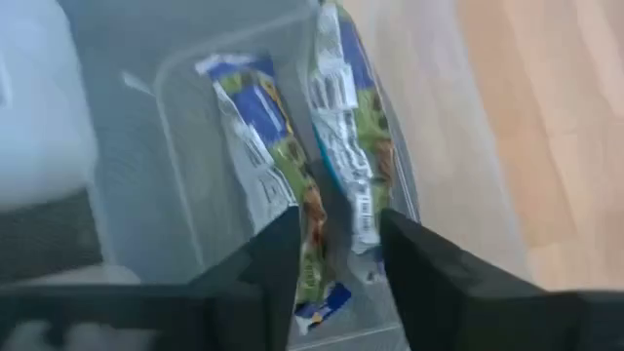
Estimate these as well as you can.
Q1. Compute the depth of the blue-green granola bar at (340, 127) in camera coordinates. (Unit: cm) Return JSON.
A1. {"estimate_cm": 13.4}

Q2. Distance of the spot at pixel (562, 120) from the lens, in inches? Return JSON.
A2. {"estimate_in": 6.3}

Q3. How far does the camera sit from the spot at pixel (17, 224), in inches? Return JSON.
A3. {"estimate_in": 7.4}

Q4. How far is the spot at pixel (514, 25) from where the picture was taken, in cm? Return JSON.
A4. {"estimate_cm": 16.5}

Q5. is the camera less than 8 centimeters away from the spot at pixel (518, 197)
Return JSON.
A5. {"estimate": false}

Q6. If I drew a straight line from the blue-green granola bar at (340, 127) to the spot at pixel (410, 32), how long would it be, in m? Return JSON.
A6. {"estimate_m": 0.080}

